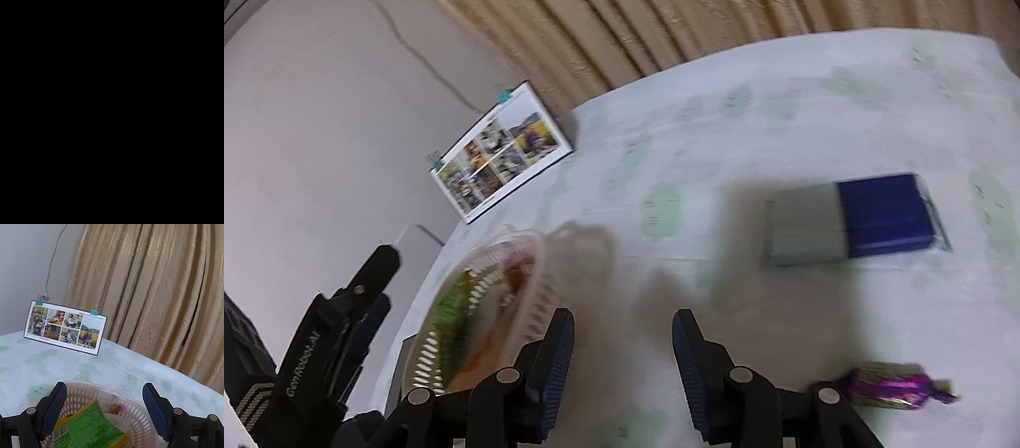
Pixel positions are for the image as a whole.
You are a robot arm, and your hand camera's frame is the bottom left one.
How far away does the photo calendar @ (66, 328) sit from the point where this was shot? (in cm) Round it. 45 centimetres
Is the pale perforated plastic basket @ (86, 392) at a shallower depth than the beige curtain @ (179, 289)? Yes
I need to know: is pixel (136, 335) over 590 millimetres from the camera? Yes
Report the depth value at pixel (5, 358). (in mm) 277 millimetres
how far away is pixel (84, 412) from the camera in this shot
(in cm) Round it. 15 centimetres
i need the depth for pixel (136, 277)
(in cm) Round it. 87 centimetres
